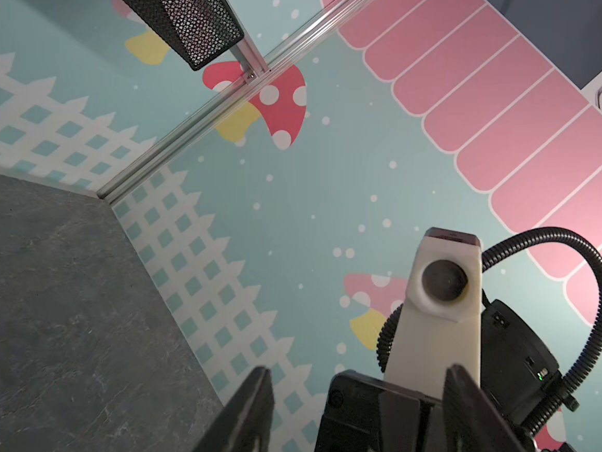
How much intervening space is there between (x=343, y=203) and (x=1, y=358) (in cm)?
53.3

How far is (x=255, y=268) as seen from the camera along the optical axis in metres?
0.77

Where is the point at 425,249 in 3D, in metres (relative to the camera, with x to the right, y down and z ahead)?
(0.061, 0.010, 0.161)

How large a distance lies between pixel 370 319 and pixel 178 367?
353 mm

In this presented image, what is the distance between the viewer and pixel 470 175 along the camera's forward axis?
26.49 inches

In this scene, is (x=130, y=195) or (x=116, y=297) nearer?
(x=116, y=297)

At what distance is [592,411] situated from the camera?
0.58 meters

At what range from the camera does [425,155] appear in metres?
0.70

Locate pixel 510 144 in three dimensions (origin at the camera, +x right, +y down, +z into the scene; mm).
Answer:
(440, -159, 658)

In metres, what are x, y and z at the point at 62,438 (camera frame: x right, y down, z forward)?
(-0.250, 0.210, 0.445)

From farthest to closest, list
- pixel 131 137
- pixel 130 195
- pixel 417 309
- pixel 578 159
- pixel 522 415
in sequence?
pixel 130 195 → pixel 131 137 → pixel 578 159 → pixel 522 415 → pixel 417 309

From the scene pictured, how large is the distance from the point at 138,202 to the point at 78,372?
42.4 cm

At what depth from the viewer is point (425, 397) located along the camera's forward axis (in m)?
0.17

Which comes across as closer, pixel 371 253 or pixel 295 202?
pixel 371 253

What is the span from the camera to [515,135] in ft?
2.15

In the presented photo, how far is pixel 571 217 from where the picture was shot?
2.019ft

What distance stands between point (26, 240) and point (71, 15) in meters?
0.30

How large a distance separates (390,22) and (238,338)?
2.417ft

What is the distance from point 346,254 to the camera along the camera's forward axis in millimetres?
725

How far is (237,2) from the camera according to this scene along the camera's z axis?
2.091ft

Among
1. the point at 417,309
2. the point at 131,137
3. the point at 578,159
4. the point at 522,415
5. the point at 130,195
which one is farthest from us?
the point at 130,195

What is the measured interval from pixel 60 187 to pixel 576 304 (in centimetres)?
100.8
